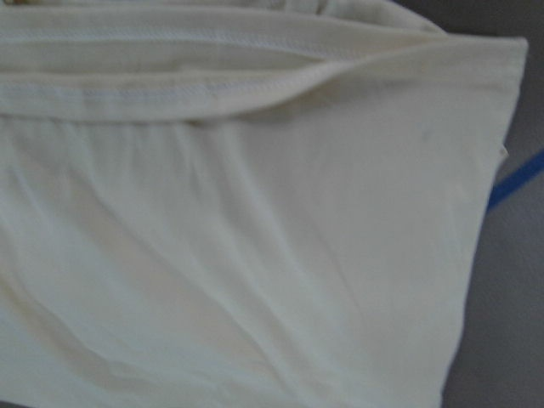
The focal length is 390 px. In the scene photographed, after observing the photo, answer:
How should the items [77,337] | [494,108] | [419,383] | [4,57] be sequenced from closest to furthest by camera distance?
[494,108] < [4,57] < [419,383] < [77,337]

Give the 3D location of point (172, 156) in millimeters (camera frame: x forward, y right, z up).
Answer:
(253, -65, 30)

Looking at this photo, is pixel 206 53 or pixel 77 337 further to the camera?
pixel 77 337

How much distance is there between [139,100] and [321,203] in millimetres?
131

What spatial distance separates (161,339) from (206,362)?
1.46 inches

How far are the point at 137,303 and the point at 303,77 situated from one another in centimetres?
19.5

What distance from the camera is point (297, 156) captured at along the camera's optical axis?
245 millimetres

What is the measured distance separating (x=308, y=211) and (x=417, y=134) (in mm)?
80

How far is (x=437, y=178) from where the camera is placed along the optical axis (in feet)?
0.783

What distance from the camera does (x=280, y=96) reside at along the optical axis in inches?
9.31

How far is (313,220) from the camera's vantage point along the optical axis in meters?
0.254

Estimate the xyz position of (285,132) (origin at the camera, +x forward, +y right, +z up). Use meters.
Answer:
(0.242, 0.007, 0.043)

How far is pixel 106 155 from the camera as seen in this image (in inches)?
10.14

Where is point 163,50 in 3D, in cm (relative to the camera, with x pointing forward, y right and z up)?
(23.6, -6.6, 9.2)

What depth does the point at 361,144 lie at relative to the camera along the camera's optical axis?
0.783 feet

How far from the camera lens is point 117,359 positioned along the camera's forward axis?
30.2 cm

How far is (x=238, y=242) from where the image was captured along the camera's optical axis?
0.865 ft

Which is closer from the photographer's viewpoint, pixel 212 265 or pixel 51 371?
pixel 212 265

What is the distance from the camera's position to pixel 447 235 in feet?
0.810

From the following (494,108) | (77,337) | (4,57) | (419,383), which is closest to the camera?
(494,108)

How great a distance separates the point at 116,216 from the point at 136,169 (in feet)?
0.123

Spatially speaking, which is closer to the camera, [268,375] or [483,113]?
[483,113]

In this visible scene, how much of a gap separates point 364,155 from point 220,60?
0.103 meters
